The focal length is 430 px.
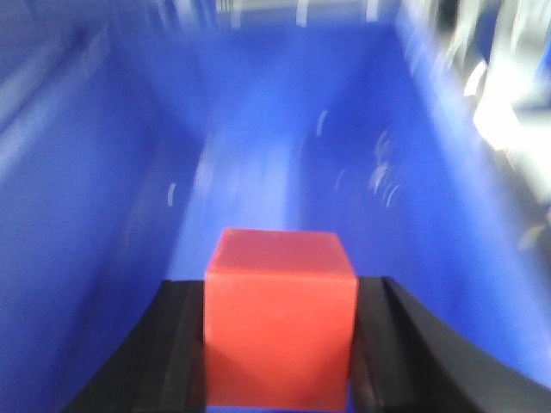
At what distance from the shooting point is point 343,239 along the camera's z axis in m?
0.450

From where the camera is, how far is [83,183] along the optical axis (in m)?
0.420

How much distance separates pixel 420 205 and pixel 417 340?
1.053ft

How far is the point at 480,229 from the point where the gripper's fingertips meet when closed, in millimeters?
164

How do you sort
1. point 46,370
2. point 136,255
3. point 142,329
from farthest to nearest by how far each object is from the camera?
point 136,255
point 46,370
point 142,329

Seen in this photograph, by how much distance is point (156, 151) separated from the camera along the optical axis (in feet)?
1.924

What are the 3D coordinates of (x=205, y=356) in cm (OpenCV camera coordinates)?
(-1.6, 3.8, 9.8)

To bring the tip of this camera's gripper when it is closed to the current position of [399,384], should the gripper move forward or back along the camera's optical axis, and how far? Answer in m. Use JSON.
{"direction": "back", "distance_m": 0.035}

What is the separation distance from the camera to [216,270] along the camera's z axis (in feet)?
0.311

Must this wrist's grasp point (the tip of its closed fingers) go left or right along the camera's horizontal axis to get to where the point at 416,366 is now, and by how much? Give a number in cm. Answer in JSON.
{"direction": "right", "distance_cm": 2.7}

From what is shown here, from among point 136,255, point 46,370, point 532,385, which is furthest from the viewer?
point 136,255

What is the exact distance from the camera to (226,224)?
0.484 metres

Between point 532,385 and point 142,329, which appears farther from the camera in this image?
point 142,329

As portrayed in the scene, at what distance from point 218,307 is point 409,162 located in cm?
37.0

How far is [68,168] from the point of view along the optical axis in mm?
399

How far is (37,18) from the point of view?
0.511 m

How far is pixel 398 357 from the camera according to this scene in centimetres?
8.7

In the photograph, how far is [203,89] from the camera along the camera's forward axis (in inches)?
21.26

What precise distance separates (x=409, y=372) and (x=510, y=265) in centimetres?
16.2

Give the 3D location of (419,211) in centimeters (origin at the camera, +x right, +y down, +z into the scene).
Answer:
(13.3, 1.9, 39.5)

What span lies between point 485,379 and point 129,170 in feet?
1.603

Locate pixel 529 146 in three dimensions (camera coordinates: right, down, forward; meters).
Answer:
(0.310, -0.054, 0.526)

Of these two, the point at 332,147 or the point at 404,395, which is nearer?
the point at 404,395

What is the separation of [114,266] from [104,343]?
0.286 feet

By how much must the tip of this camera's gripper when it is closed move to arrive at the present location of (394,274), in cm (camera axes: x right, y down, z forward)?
(11.5, 5.0, 29.1)

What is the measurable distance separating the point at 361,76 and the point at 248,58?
13.6 cm

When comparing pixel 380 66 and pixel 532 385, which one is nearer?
pixel 532 385
